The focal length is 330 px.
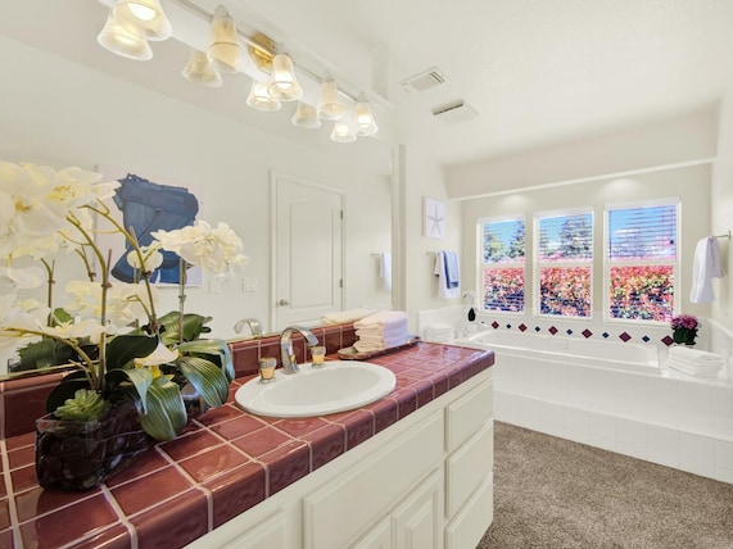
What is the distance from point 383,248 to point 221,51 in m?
1.20

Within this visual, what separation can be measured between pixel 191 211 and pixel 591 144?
3330mm

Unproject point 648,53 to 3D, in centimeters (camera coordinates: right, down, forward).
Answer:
(159, -124, 181)

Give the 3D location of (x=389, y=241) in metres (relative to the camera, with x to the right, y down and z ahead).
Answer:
(0.15, -0.21, 2.12)

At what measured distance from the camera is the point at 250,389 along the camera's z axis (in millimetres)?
1085

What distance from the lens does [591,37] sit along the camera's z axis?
5.56 ft

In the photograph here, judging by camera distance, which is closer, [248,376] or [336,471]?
[336,471]

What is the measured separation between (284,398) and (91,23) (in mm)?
1332

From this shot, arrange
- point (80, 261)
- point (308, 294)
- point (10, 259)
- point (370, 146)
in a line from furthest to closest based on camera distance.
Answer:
1. point (370, 146)
2. point (308, 294)
3. point (80, 261)
4. point (10, 259)

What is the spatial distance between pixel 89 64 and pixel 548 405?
313 cm

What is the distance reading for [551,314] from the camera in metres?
3.55

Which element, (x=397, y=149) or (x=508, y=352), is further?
(x=508, y=352)

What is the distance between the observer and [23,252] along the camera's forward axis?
692 mm

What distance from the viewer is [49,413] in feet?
2.17

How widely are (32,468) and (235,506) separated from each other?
0.42 meters

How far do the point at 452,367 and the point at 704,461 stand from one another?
1.96 meters

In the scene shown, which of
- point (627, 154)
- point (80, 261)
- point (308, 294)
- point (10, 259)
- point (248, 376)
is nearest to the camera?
point (10, 259)

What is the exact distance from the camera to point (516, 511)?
1736 mm

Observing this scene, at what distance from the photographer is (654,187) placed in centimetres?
298

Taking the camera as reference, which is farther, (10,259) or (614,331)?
(614,331)

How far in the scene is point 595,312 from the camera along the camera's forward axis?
10.8 feet

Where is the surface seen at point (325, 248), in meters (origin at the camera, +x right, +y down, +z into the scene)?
(-0.19, -0.13, 1.59)

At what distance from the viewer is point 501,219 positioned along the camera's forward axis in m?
3.85
